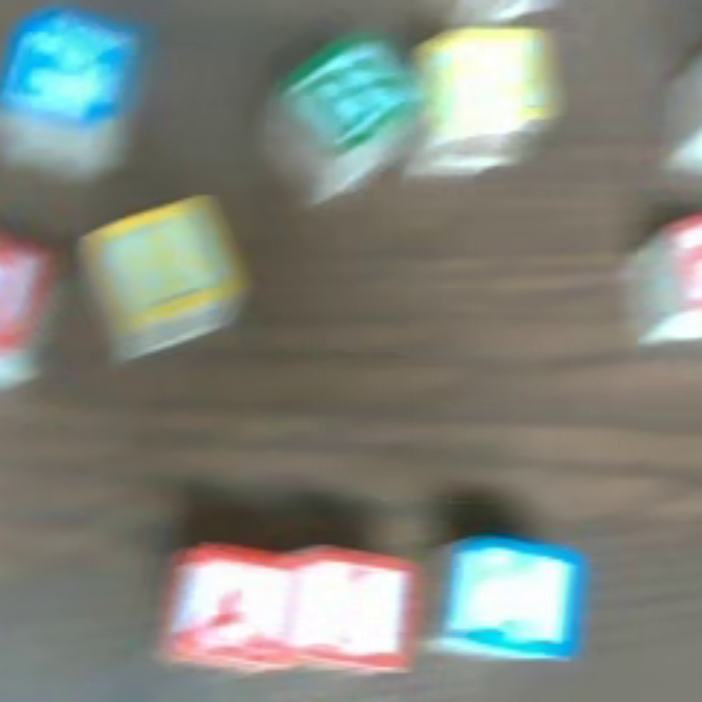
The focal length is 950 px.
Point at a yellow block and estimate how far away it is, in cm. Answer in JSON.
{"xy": [487, 65], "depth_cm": 28.5}
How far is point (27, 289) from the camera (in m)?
0.253
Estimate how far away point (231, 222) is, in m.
0.297
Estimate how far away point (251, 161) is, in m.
0.301
